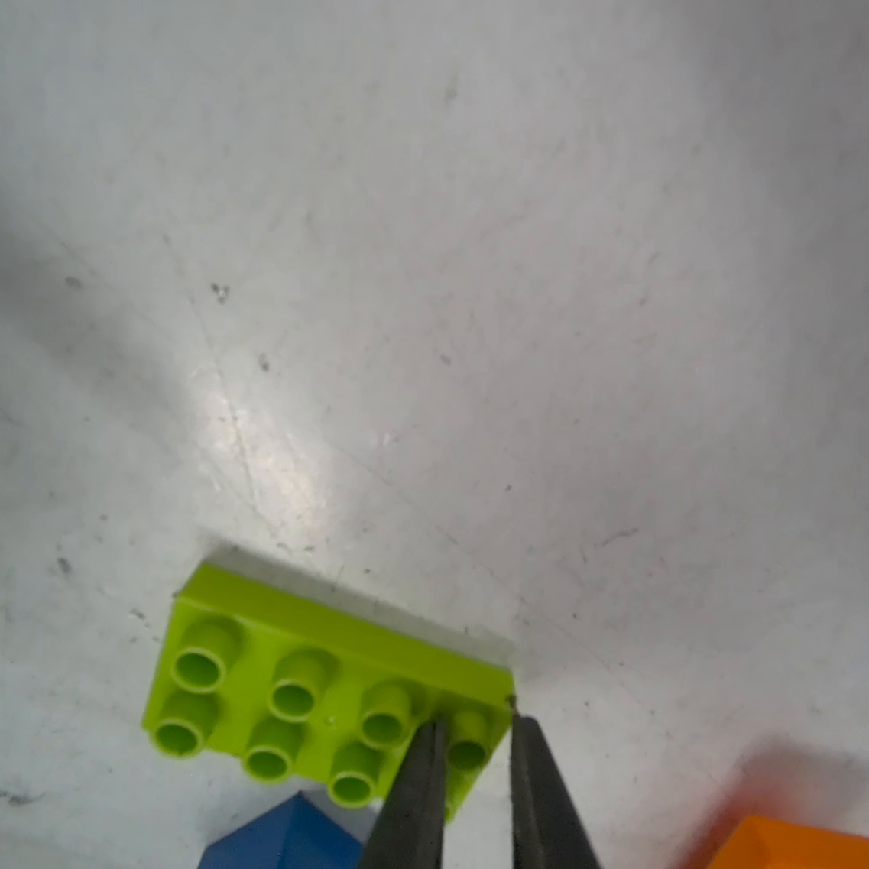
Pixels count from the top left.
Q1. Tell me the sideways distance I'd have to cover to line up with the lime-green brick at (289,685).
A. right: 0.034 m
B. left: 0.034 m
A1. B. left: 0.034 m

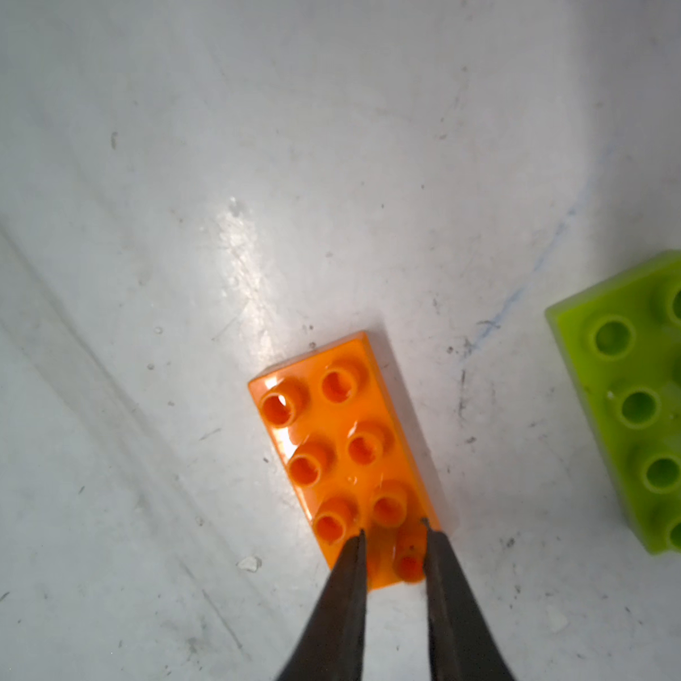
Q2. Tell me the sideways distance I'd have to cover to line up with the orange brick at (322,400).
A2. left: 0.019 m

